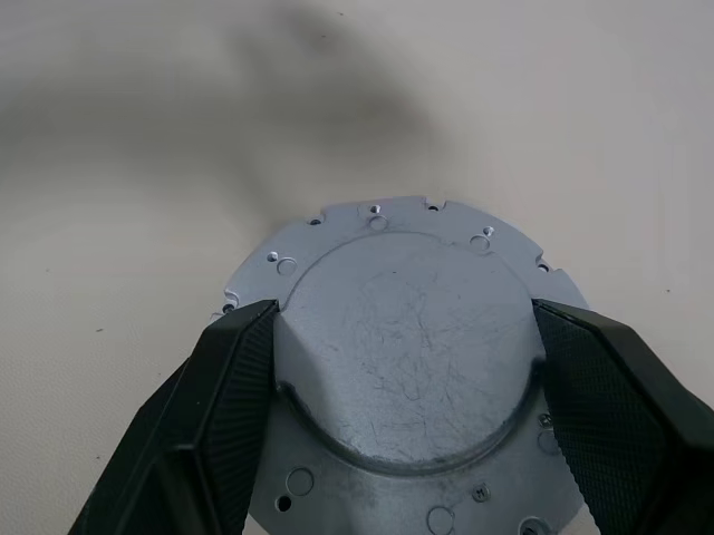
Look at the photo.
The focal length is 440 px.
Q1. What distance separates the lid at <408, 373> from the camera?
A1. 9.0 cm.

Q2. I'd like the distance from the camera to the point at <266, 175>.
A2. 16.7 cm.

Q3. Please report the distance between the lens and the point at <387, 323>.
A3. 9.5 cm.

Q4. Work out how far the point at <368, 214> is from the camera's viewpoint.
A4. 11.3 cm.

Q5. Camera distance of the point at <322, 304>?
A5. 9.8 cm.

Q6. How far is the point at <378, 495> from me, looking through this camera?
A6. 7.9 cm.

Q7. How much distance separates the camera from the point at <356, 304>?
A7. 9.7 cm.

